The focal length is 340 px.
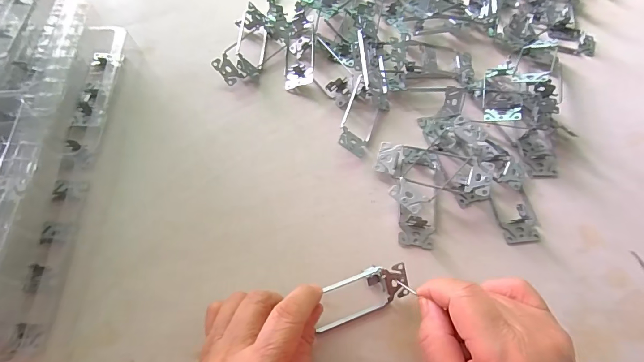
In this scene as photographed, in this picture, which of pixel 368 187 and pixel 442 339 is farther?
pixel 368 187

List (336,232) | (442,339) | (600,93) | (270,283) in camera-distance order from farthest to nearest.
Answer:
(600,93), (336,232), (270,283), (442,339)

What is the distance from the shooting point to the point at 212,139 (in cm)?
35.9

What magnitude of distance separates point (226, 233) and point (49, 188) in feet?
0.533

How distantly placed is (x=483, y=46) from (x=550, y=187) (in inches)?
7.73

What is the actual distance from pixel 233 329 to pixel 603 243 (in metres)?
0.341

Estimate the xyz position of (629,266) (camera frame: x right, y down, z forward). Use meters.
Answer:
(0.280, 0.078, 0.326)

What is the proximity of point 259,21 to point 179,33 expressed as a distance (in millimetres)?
102

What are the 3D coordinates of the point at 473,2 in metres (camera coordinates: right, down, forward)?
(0.203, -0.241, 0.468)

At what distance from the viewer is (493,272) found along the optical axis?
0.315 m

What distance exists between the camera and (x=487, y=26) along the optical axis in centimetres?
43.2

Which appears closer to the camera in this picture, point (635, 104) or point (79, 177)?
point (79, 177)

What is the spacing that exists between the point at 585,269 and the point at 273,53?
387 mm

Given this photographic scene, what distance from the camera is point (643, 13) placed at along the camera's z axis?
47.4cm

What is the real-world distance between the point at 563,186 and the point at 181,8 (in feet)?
1.619

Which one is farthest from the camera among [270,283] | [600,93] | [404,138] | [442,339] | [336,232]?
[600,93]

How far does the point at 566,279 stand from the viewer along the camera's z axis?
31.7 cm

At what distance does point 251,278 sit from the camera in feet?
0.969

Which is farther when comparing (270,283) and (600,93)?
(600,93)

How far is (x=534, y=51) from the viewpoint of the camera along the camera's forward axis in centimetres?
42.4

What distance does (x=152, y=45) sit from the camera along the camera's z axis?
407 mm

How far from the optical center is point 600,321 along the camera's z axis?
30.1 cm

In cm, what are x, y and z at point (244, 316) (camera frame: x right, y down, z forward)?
(-5.4, 9.4, 23.8)
